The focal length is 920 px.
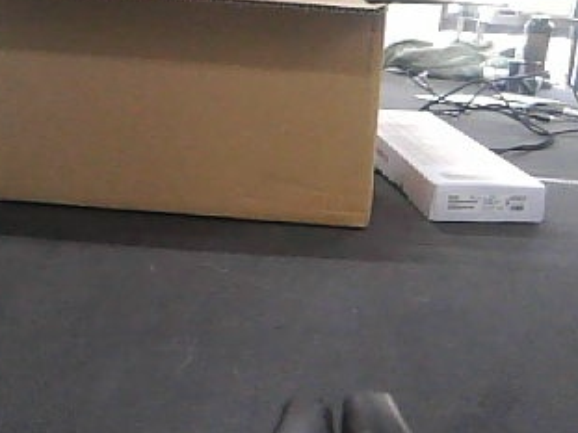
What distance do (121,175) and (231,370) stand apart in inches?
16.46

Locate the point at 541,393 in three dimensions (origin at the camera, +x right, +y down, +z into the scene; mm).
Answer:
(170, 119, 610)

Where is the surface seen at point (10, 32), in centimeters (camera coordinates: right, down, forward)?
(-27.9, -18.4, 94.1)

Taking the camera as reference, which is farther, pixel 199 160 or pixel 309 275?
pixel 199 160

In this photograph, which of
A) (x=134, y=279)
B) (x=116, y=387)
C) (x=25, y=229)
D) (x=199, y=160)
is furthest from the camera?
(x=199, y=160)

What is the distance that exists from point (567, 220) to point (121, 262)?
1.788 ft

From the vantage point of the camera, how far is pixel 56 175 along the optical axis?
990 millimetres

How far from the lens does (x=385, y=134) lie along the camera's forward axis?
1.31m

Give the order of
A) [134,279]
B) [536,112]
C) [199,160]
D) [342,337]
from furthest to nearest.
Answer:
[536,112] > [199,160] > [134,279] > [342,337]

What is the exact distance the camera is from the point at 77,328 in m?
0.68

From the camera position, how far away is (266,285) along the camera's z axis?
0.80m

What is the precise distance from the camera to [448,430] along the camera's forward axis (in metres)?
0.55

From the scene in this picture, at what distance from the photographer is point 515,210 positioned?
1.05 meters

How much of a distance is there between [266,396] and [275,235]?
0.38 m

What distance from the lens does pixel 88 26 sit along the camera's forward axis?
3.063 feet

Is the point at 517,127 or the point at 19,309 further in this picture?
the point at 517,127

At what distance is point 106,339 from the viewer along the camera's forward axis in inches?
26.13

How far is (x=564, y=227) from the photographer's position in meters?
1.05

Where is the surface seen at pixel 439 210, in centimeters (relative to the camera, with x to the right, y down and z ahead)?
(17.1, -0.7, 103.9)

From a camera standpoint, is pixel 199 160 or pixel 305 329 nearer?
pixel 305 329

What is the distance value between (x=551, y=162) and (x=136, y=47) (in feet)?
2.55

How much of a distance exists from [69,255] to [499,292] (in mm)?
389

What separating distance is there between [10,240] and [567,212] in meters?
0.66
